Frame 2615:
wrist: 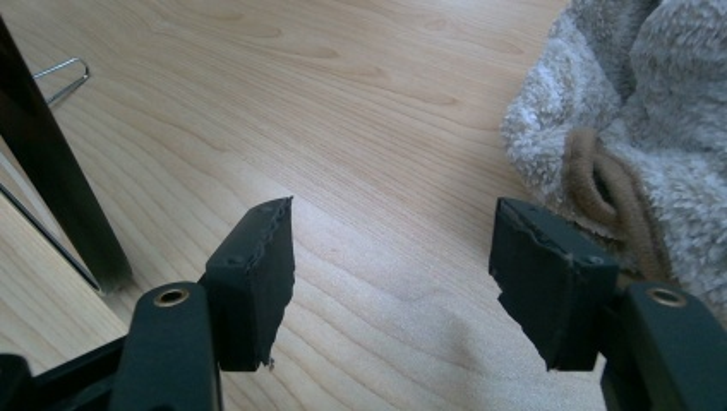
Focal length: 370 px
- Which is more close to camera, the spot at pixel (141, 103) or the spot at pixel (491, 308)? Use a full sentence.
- Comparing how far the spot at pixel (141, 103) and the spot at pixel (491, 308) are from the camera, the nearer is the spot at pixel (491, 308).
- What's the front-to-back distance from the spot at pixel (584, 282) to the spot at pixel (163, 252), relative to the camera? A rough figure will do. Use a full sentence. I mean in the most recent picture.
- From the camera, the spot at pixel (163, 252) is more distant than the spot at pixel (584, 282) by 10 cm.
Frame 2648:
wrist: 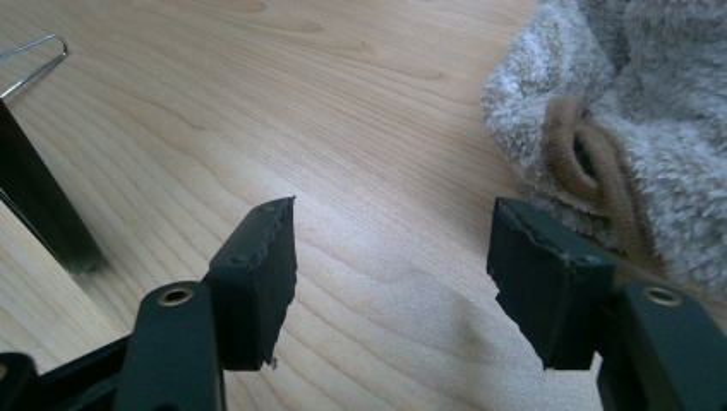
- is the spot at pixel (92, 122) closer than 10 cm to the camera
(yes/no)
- No.
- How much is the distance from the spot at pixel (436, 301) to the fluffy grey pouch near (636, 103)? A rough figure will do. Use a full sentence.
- Measured in 3D, the distance from the spot at pixel (436, 301) to the fluffy grey pouch near (636, 103) is 10 cm.
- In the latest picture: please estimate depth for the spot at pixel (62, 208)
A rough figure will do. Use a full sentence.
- The distance from the camera to the spot at pixel (62, 208) comes out to 13 cm.
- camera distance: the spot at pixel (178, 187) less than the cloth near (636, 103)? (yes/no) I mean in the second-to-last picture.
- No.
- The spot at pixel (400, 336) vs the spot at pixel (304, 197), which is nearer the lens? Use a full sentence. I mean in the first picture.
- When the spot at pixel (400, 336) and the spot at pixel (304, 197) are compared by distance to the camera, the closer is the spot at pixel (400, 336).
